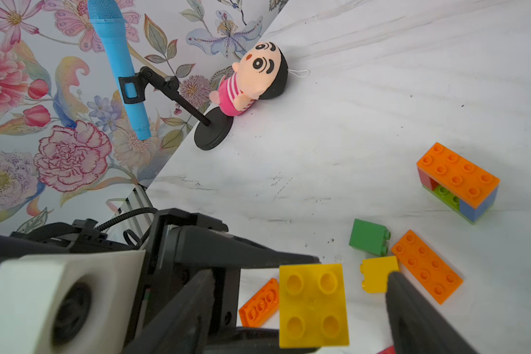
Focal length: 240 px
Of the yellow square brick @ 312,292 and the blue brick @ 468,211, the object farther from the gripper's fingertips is the blue brick.
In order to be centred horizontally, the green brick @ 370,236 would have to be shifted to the left.
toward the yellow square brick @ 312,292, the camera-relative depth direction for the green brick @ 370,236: closer
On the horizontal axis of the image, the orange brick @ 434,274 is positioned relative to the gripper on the right.
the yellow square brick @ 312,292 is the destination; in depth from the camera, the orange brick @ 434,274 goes closer
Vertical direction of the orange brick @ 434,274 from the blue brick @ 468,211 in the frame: down
